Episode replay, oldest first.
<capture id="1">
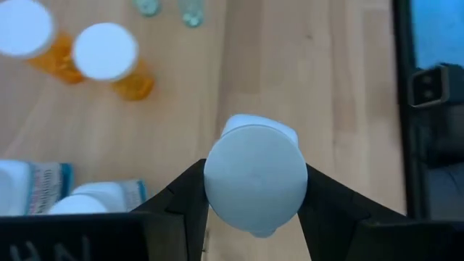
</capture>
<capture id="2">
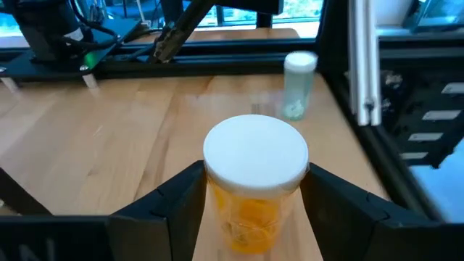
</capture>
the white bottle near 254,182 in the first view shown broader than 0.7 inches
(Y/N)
Y
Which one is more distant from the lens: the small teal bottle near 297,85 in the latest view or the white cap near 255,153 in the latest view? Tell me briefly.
My answer is the small teal bottle.
